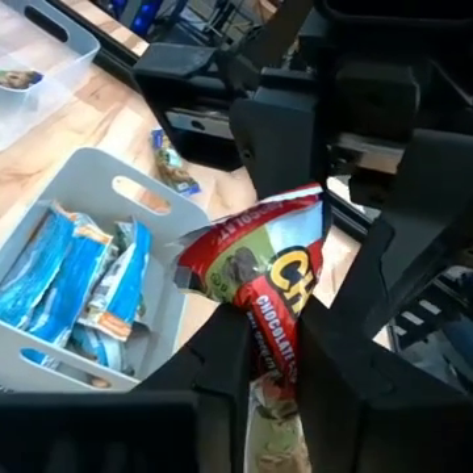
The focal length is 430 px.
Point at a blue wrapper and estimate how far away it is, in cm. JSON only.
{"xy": [61, 308], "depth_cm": 31.3}
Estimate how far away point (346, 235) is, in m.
0.748
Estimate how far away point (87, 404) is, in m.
0.034
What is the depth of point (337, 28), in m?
0.134
